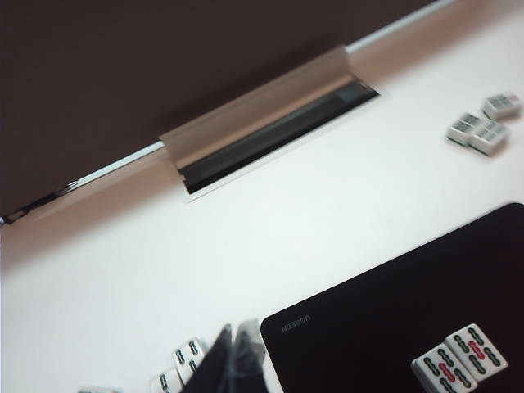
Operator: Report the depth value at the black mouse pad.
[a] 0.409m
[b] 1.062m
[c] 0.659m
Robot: a
